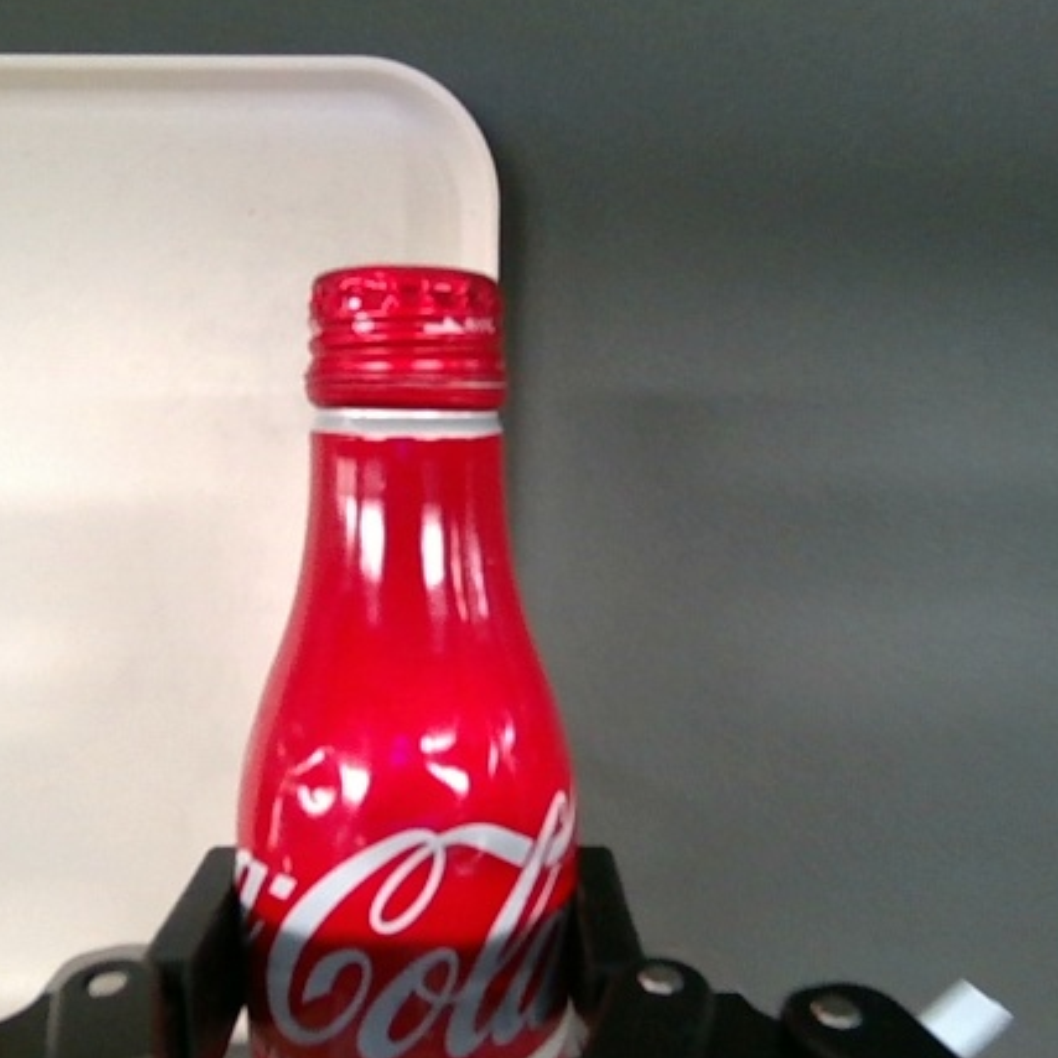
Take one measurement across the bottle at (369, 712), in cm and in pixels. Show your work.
Actual span ≈ 4.0 cm
Opposite edges: (258, 712), (556, 712)
Span in pixels = 556 - 258 = 298 px
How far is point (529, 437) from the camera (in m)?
0.264
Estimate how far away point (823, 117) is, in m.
0.250
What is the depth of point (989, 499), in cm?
26.8
